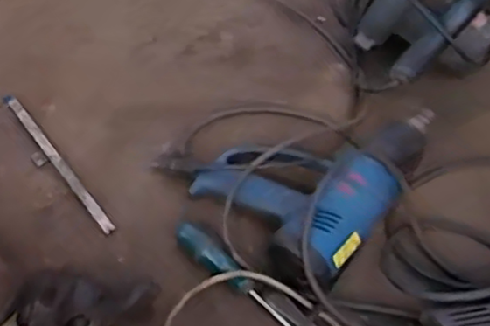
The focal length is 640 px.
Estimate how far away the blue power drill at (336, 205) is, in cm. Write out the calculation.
Edge pixels: (420, 115), (314, 272)
Real size ≈ 21.5 cm
Size in the image = √((420 − 314)² + (272 − 115)²) = 189 px
Distance from the camera = focal length × real size / size in the image = 640 × 21.5 / 189 = 72.8 cm
